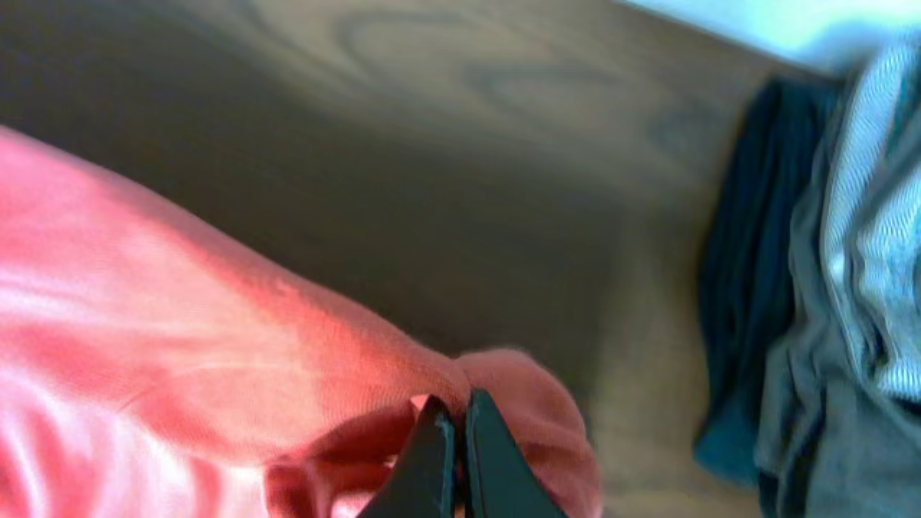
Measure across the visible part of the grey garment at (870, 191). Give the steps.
Actual span ≈ 16.0 cm
Edge pixels: (870, 64), (870, 377)
Span in pixels = 377 - 64 = 313 px
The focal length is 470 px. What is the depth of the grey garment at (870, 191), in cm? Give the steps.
Distance from the camera = focal length · actual span / span in pixels = 470 · 16.0 / 313 = 24.0 cm
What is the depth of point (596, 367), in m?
0.30
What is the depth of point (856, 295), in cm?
23.2
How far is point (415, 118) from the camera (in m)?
0.33
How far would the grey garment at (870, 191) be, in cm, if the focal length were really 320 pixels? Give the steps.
Distance from the camera = focal length · actual span / span in pixels = 320 · 16.0 / 313 = 16.4 cm
